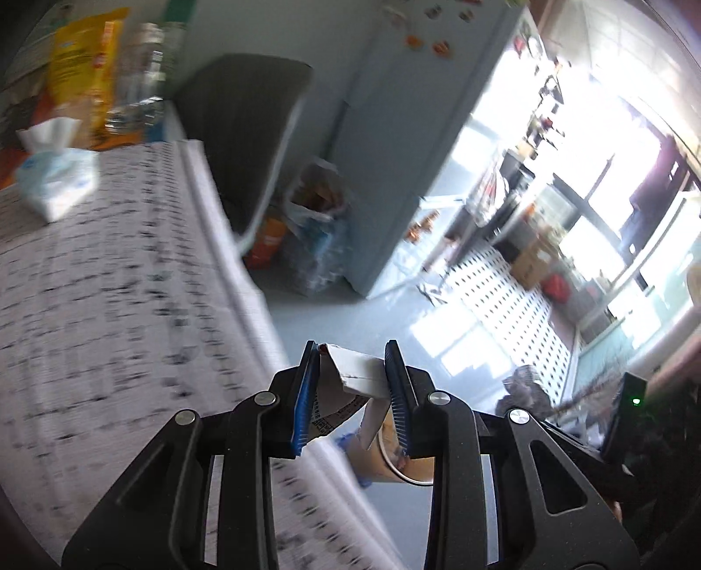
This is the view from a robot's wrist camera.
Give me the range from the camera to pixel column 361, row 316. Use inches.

47.7 in

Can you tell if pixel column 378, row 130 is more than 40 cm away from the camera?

Yes

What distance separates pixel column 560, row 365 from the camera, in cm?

154.1 cm

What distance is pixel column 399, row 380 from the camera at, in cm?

8.8 cm

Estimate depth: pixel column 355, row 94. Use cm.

92.9 cm

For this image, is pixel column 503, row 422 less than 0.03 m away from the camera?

No

